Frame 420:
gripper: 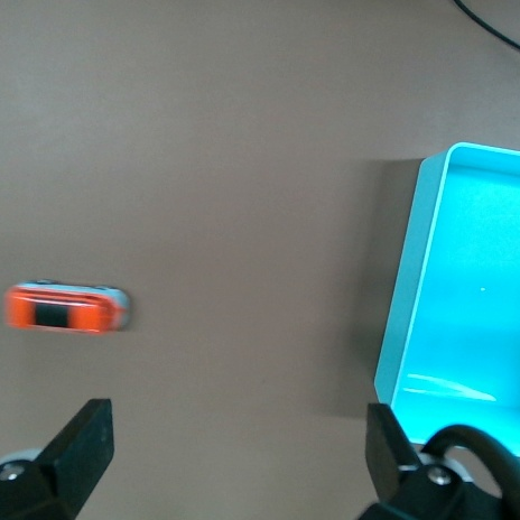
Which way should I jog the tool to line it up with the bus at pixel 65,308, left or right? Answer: left
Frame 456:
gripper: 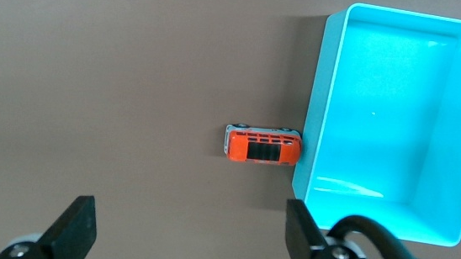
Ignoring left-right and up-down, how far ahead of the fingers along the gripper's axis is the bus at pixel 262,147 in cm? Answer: ~32.7 cm
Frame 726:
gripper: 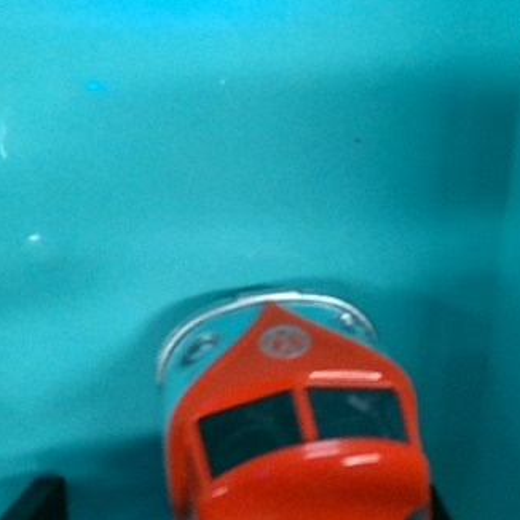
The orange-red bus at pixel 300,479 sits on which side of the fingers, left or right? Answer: right
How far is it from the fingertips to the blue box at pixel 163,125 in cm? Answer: ~9.8 cm
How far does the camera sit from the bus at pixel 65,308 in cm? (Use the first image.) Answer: ~50.1 cm
